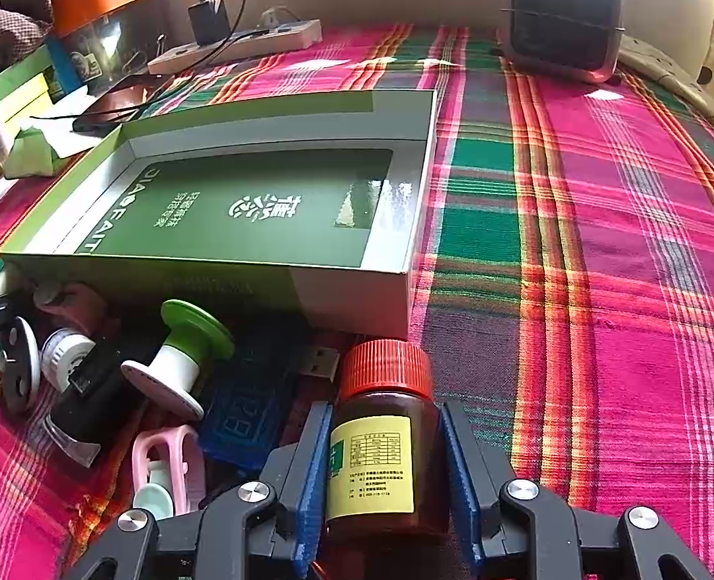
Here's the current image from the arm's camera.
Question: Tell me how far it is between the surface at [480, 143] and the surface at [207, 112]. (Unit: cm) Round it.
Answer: 19 cm

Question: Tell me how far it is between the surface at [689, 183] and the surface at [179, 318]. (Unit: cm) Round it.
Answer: 30 cm

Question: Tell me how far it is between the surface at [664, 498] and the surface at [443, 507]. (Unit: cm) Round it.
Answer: 8 cm

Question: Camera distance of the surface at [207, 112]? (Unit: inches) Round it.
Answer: 10 in

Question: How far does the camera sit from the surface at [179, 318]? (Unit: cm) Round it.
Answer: 13 cm

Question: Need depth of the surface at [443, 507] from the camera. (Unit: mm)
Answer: 87 mm

